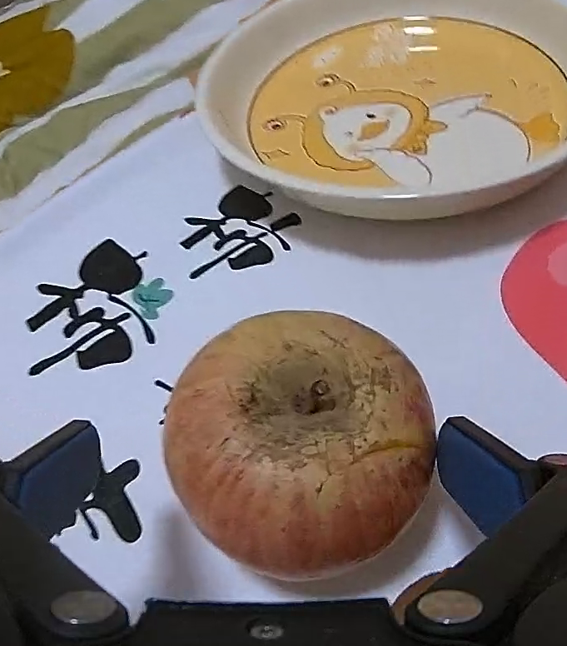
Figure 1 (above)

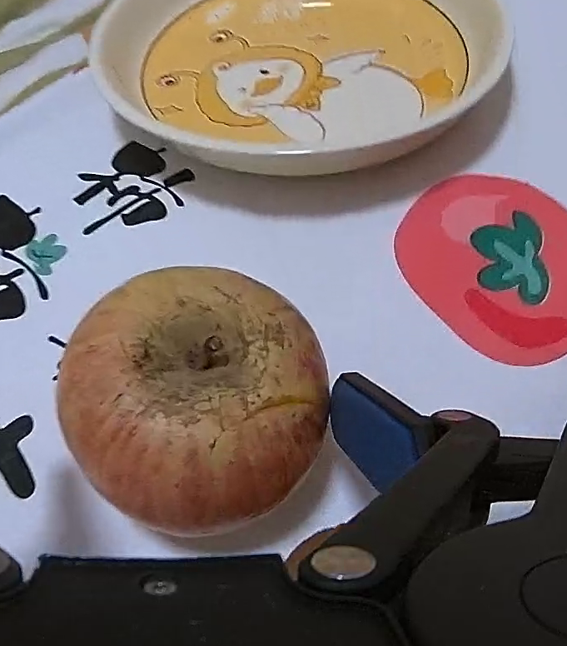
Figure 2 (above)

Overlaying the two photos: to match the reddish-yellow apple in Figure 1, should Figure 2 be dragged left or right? right
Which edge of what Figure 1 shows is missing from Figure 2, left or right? left
